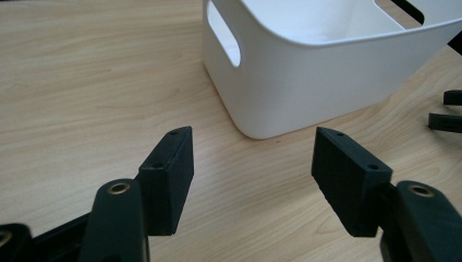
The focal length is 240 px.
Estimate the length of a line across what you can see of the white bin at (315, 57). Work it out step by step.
True span ≈ 24.7 cm
Edges: (207, 69), (416, 69)
Apparent span = 416 - 207 = 209 px
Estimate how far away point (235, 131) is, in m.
0.290
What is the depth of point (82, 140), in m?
0.253
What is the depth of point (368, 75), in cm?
23.4
